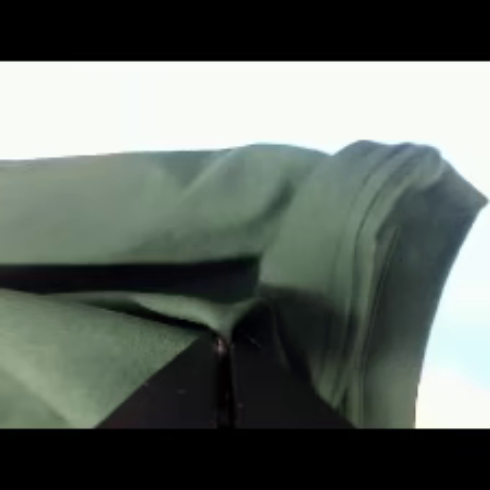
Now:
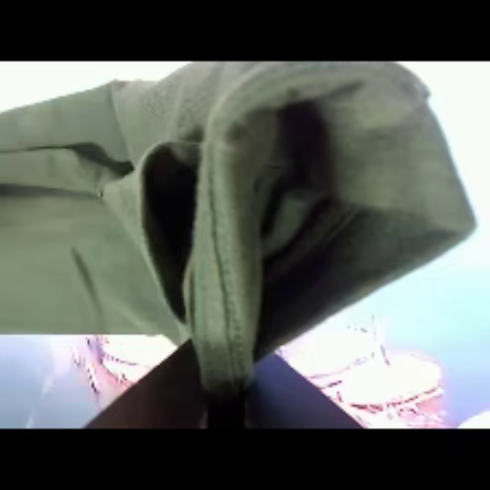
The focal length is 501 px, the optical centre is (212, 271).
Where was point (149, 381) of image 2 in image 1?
on the gripper
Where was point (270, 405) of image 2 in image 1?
on the gripper
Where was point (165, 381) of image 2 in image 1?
on the gripper
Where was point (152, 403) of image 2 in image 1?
on the gripper
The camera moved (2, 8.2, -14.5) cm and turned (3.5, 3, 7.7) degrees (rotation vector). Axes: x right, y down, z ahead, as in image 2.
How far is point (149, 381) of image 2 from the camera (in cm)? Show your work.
In image 1: it moves with the camera, so can't triangulate
Depth by eye ≈ 14.1 cm
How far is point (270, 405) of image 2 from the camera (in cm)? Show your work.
In image 1: it moves with the camera, so can't triangulate
Depth by eye ≈ 13.2 cm
